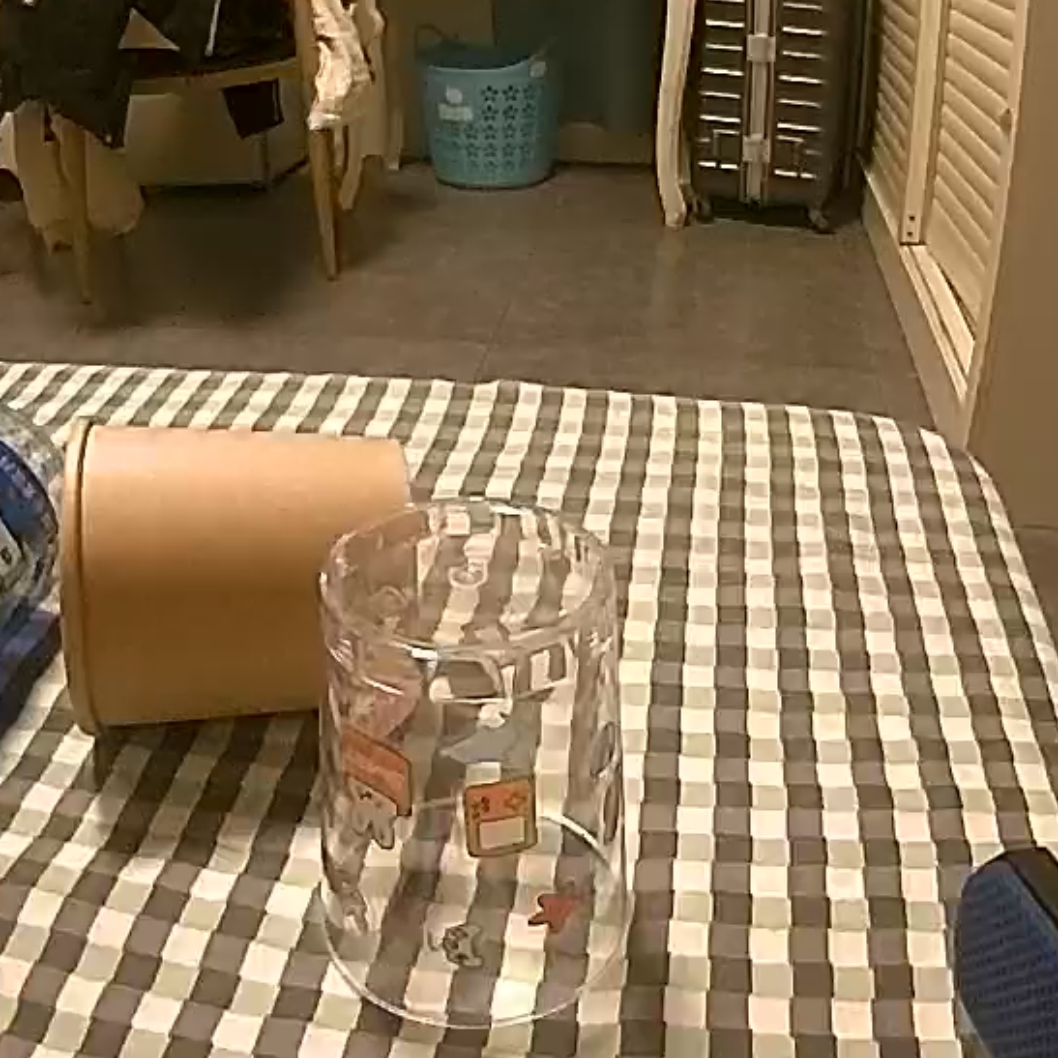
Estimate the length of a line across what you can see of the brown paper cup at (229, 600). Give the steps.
Actual size ≈ 7.5 cm
Edges: (223, 721), (238, 429)
Size in the image = √((238 - 223)² + (721 - 429)²) = 292 px
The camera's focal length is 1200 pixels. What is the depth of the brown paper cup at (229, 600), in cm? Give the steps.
Distance from the camera = focal length · actual size / size in the image = 1200 · 7.5 / 292 = 30.8 cm
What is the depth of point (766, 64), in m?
2.200
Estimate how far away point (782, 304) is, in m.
2.012
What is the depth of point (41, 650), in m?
0.354
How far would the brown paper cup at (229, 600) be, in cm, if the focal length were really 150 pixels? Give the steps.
Distance from the camera = focal length · actual size / size in the image = 150 · 7.5 / 292 = 3.9 cm
